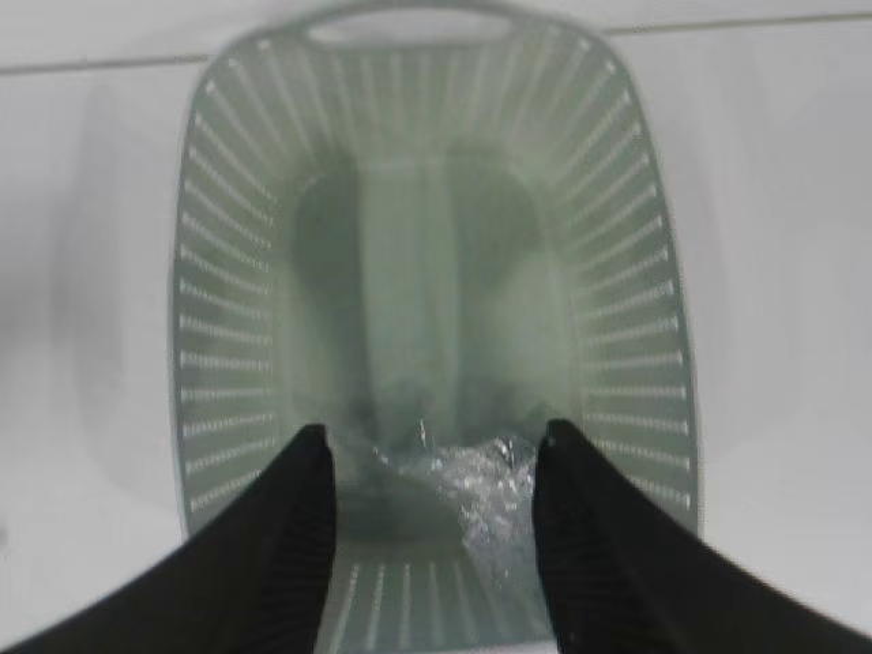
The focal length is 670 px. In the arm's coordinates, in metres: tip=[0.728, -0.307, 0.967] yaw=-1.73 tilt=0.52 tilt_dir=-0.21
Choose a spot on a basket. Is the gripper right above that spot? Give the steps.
Basket: at (218, 314)
Going straight down, the gripper lands at: (414, 395)
Gap right in the picture ≈ -0.070 m
Gap up in the picture ≈ 0.031 m
Picture right, in the arm's axes = (cos(yaw), sin(yaw)) = (cos(-1.73), sin(-1.73)) = (-0.159, -0.987)
Picture up, in the arm's axes = (-sin(yaw), cos(yaw)) = (0.987, -0.159)
Move = gap right × picture right + gap up × picture up = -0.070 × (-0.159, -0.987) + 0.031 × (0.987, -0.159) = (0.042, 0.064) m
Goal = tip + move = (0.728, -0.307) + (0.042, 0.064) = (0.770, -0.243) m
Length of the move = √(0.042² + 0.064²) = 0.077 m
Lined up (within 0.02 m)? 0.077 ≥ 0.02, so no
